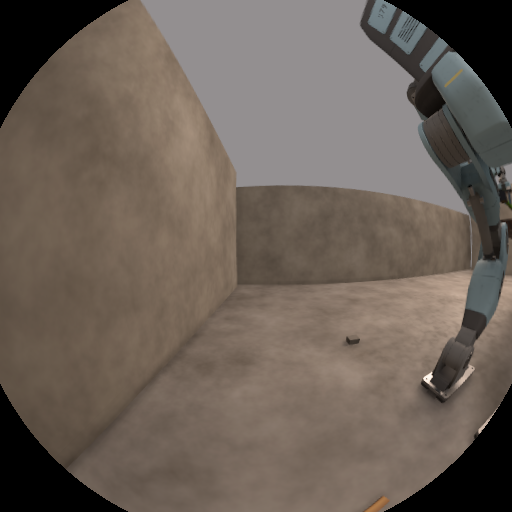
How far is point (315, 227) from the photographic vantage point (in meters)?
1.780

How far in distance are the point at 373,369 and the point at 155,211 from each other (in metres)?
0.893

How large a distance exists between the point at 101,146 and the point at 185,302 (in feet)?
2.113

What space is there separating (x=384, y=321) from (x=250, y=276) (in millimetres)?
1392

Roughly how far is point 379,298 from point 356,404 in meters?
1.100

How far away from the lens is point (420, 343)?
0.425 m

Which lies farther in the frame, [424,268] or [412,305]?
[424,268]

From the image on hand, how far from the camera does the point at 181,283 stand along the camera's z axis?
0.656m

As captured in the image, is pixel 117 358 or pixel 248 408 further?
pixel 248 408

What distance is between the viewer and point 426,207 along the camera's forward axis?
5.217ft

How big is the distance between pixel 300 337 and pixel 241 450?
566 mm

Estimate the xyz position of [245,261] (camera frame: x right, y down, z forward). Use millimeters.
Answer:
(-114, 60, 1867)

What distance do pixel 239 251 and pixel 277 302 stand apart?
81.5cm

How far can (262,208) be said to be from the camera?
182.3 cm

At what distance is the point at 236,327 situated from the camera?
830mm

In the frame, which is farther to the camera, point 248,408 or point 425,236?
point 425,236

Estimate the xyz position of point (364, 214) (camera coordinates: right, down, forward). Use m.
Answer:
(1.279, -0.489, 1.715)

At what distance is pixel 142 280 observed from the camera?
42.0 centimetres

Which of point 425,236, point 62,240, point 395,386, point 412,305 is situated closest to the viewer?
point 62,240

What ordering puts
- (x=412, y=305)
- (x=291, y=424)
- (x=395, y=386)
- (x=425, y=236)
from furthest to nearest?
(x=425, y=236), (x=412, y=305), (x=395, y=386), (x=291, y=424)

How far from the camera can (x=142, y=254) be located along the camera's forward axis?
1.391 ft

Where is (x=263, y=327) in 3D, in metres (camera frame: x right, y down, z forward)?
(0.038, 0.365, 0.829)

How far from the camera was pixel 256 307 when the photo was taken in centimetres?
114.1
